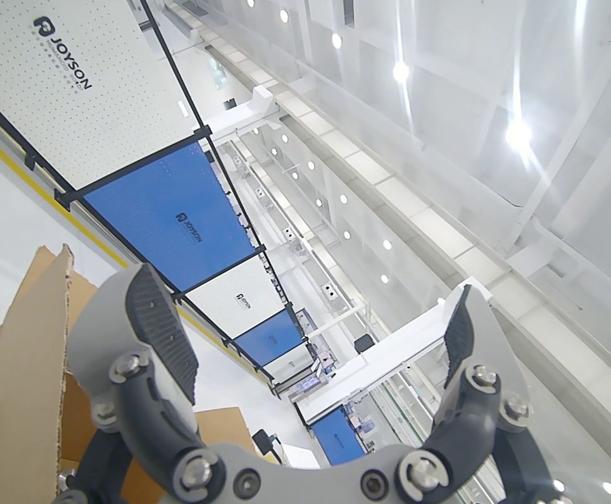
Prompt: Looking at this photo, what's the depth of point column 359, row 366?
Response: Roughly 276.5 inches.

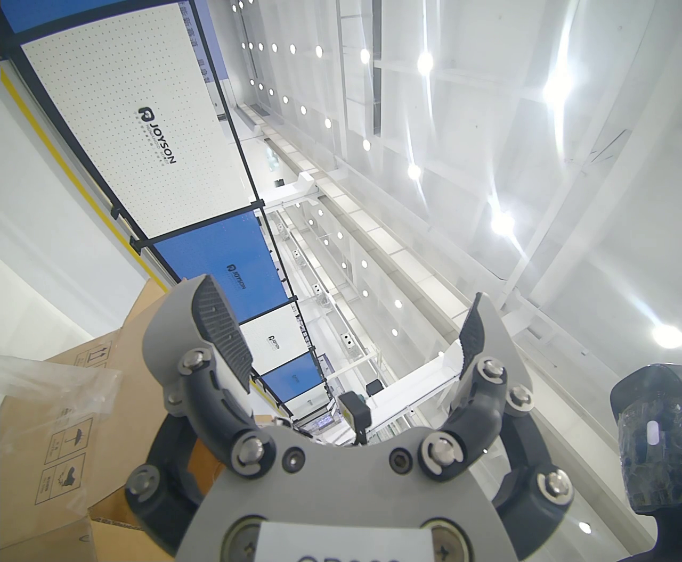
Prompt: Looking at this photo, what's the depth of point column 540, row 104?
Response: Roughly 169.9 inches.

